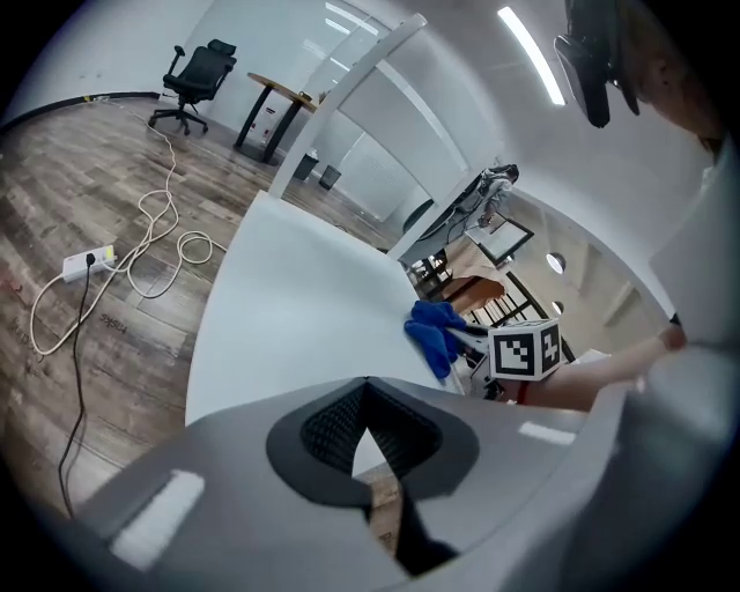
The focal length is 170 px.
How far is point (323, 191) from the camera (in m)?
2.022
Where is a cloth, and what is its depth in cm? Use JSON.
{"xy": [430, 317], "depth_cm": 31.9}
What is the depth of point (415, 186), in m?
2.607
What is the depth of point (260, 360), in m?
0.119
